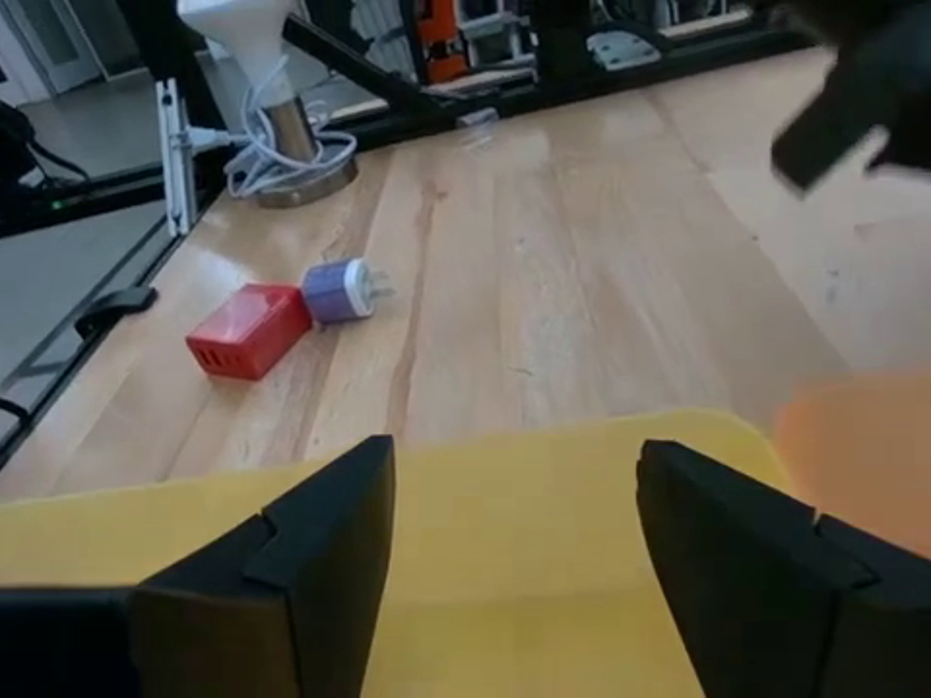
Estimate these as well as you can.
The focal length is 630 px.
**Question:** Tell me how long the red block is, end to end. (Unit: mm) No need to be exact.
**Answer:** 68 mm

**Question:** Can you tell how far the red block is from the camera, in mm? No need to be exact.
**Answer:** 338 mm

